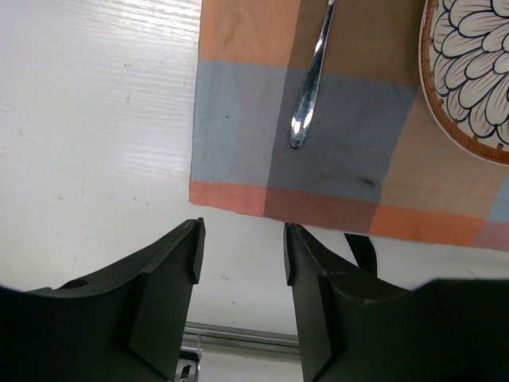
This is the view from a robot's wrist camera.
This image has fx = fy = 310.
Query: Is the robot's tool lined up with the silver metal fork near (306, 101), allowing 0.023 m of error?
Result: nope
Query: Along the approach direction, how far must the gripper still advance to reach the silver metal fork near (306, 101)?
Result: around 14 cm
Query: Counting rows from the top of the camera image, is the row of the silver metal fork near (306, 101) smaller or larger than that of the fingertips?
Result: smaller
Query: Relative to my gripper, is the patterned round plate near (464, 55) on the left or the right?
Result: right
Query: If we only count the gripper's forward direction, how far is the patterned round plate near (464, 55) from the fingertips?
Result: around 14 cm
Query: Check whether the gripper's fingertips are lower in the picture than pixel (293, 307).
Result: nope
